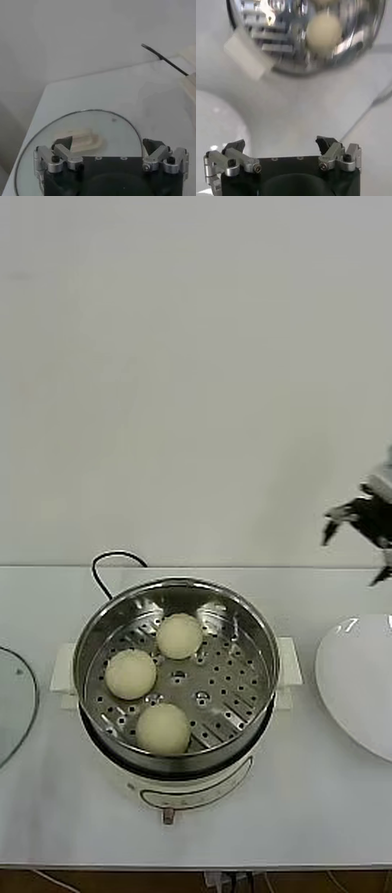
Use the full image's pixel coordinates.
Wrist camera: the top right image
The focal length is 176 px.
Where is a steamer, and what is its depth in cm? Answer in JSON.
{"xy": [260, 26], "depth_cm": 34.6}
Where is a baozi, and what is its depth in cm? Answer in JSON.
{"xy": [323, 31], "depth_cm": 35.6}
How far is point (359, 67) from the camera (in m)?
0.57
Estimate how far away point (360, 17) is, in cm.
37.1
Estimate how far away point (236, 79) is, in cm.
48.5
